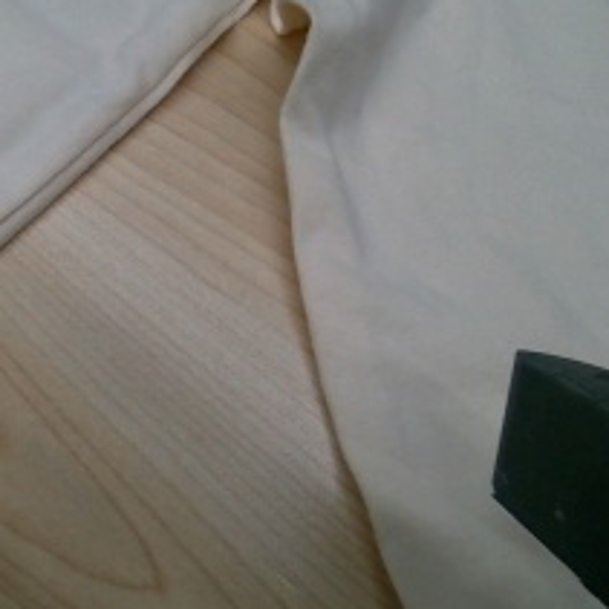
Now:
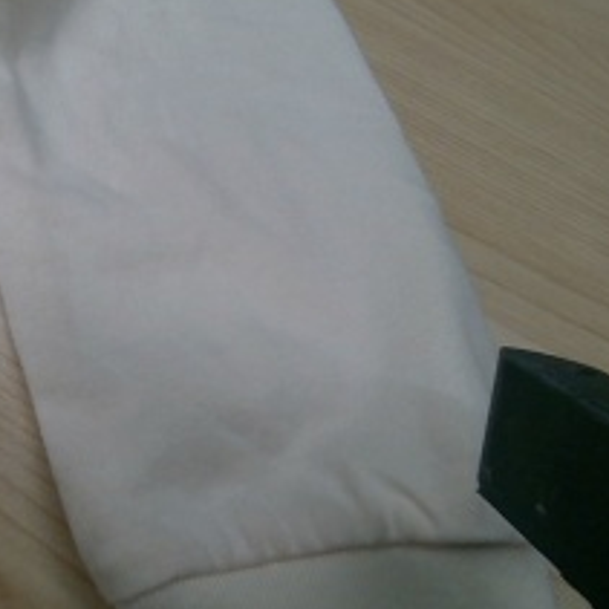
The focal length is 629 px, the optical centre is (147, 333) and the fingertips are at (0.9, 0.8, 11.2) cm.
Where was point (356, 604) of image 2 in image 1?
out of view
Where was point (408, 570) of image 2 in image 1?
out of view
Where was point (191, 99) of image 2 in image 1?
[515, 190]
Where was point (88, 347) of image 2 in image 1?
[426, 479]
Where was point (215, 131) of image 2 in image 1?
[543, 230]
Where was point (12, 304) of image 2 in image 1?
[343, 419]
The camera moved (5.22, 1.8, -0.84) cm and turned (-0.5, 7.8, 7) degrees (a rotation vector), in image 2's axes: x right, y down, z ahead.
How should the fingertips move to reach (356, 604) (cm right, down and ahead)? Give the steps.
In image 1: out of view, so can't triangulate
Estimated depth ≈ 11.8 cm
Right of the camera = (x − centre x) × depth / focal length = (356 − 147) × 11.8 / 629 = 3.9 cm
Down from the camera = (y − centre y) × depth / focal length = (604 − 333) × 11.8 / 629 = 5.1 cm
Offset = (right, down, depth) − fingertips = (3.9, 5.1, 11.8) − (0.9, 0.8, 11.2) = (3.0, 4.3, 0.6) cm
Would the fingertips close on that exact spot? no
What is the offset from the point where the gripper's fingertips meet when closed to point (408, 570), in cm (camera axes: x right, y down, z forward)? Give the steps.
In image 1: out of view, so can't triangulate
Estimated depth ≈ 12.2 cm
Right of the camera = (x − centre x) × depth / focal length = (408 − 147) × 12.2 / 629 = 5.1 cm
Down from the camera = (y − centre y) × depth / focal length = (570 − 333) × 12.2 / 629 = 4.6 cm
Offset = (right, down, depth) − fingertips = (5.1, 4.6, 12.2) − (0.9, 0.8, 11.2) = (4.2, 3.8, 1.0) cm
Would the fingertips close on that exact spot? no
